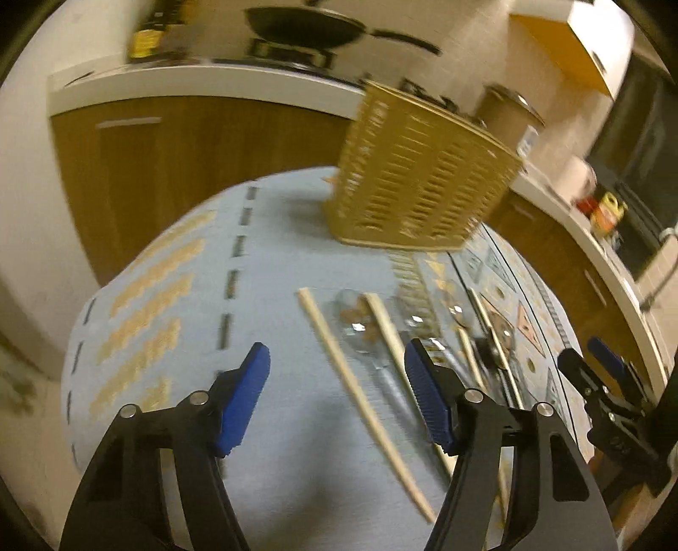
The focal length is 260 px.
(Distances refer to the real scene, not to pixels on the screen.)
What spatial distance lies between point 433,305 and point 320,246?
0.383ft

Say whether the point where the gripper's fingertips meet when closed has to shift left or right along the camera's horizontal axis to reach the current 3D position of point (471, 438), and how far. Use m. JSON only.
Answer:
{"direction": "right", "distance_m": 0.037}

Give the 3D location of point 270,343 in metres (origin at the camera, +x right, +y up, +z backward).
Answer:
(-0.044, -0.040, -0.160)

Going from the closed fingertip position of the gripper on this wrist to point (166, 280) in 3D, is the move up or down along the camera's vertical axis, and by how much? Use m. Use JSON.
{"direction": "up", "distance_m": 0.035}

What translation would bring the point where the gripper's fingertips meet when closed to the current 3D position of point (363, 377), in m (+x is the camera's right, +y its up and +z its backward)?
(0.016, -0.029, -0.033)

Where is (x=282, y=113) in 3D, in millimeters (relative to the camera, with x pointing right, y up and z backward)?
(-90, 265, -345)

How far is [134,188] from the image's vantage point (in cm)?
36.8

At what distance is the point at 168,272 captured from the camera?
166 millimetres

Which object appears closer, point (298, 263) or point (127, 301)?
point (127, 301)

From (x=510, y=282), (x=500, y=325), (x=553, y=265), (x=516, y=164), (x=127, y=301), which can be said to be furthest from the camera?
(x=553, y=265)

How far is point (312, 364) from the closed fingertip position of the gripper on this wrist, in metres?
0.038

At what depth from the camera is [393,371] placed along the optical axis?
0.565ft

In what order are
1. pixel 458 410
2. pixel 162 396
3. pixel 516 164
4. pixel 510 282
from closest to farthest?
pixel 458 410
pixel 162 396
pixel 516 164
pixel 510 282

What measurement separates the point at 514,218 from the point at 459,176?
59.8 centimetres

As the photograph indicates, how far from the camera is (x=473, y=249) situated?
32.3cm

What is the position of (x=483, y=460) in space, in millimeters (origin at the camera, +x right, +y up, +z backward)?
(36, -45, -46)

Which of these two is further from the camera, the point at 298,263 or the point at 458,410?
the point at 298,263

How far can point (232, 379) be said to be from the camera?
81 millimetres

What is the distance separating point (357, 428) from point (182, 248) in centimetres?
18.5

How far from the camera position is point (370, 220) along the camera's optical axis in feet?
0.752

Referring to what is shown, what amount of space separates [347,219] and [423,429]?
0.181m

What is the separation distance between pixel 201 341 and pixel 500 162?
29.0cm

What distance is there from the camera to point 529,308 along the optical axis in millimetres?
285

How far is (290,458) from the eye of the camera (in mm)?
117

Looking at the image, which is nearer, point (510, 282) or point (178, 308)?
point (178, 308)

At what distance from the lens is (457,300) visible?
0.244 m

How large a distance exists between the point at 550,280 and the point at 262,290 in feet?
3.235
